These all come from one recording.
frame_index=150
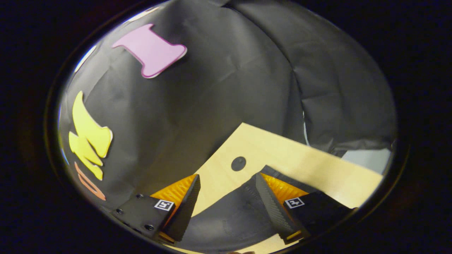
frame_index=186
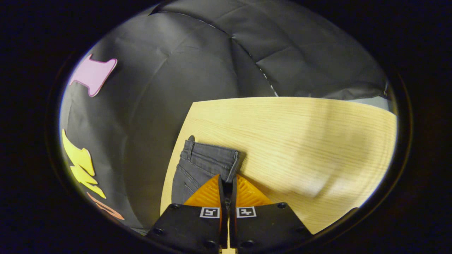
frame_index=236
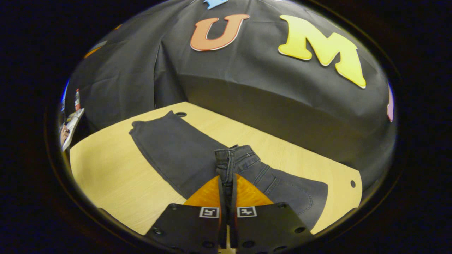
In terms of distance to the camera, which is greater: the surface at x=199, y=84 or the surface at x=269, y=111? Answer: The surface at x=199, y=84
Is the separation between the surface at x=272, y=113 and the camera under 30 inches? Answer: Yes
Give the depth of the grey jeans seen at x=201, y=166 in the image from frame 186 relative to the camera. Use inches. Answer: About 8 inches
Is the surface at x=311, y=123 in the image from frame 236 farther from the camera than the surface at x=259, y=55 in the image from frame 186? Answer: No
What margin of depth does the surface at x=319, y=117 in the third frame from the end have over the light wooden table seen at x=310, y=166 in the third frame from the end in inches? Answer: About 15 inches
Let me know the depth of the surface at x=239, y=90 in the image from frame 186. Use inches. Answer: About 19 inches
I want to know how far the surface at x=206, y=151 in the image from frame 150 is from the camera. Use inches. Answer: About 20 inches
